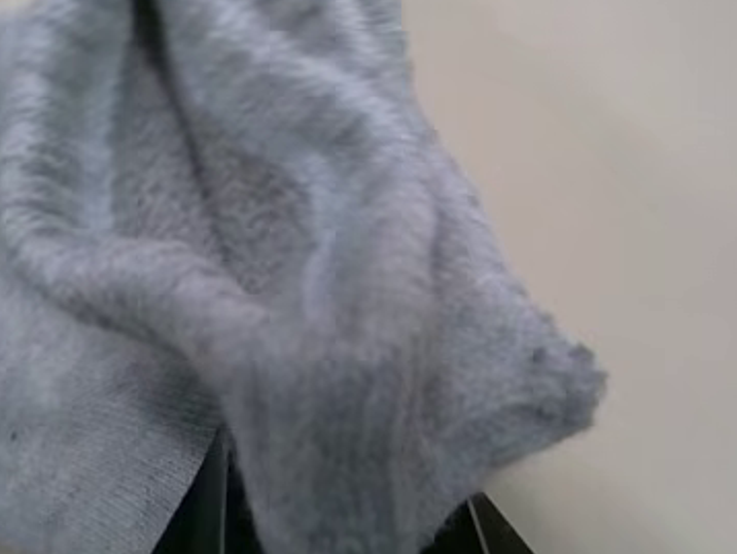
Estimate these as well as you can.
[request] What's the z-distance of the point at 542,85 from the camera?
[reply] 105 millimeters
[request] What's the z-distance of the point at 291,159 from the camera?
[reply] 83 millimeters
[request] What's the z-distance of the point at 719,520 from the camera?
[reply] 92 millimeters
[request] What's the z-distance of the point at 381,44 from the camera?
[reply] 89 millimeters
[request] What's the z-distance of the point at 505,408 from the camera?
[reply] 71 millimeters
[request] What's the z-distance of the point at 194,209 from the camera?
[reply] 89 millimeters
